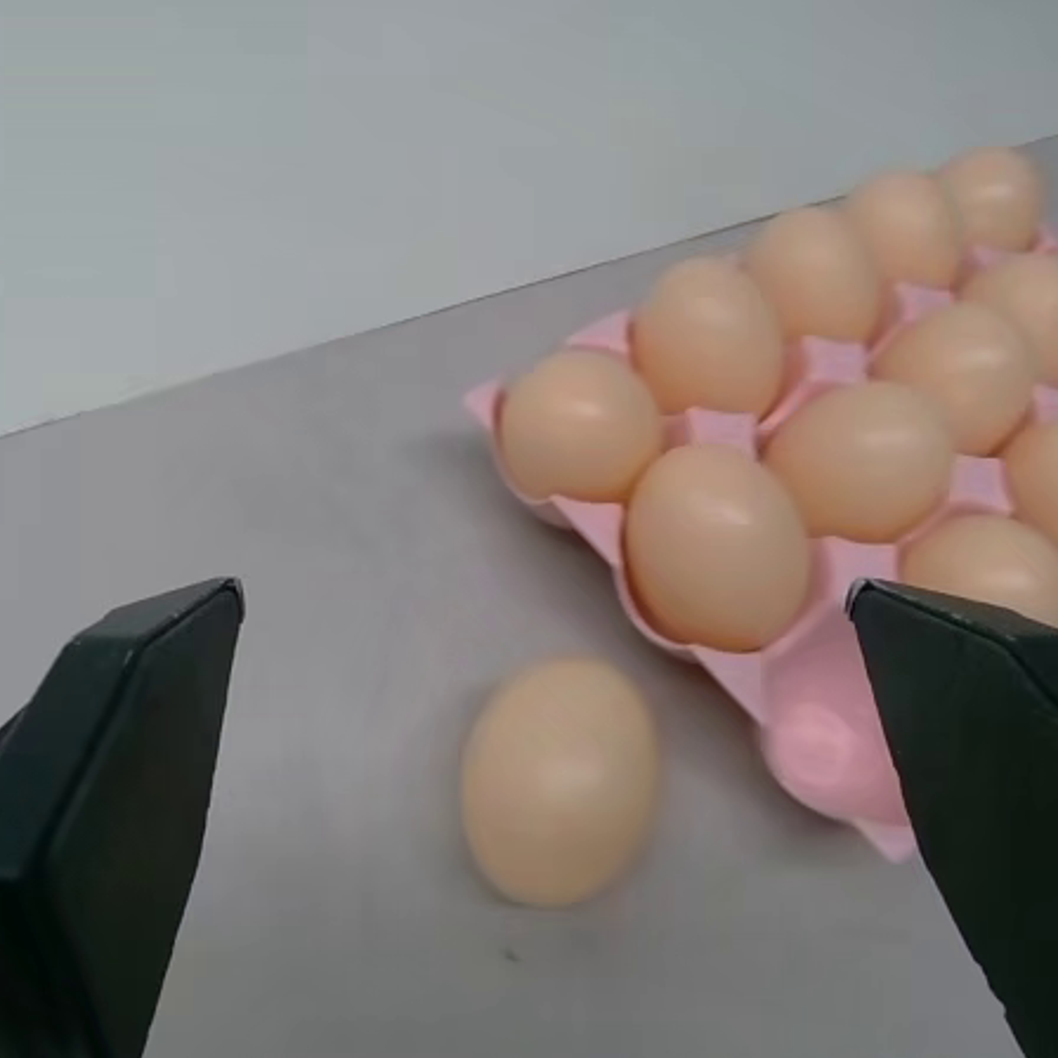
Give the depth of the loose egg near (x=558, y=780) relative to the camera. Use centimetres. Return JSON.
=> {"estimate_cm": 16.4}
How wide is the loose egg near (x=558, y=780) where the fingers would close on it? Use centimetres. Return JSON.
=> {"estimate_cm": 3.7}
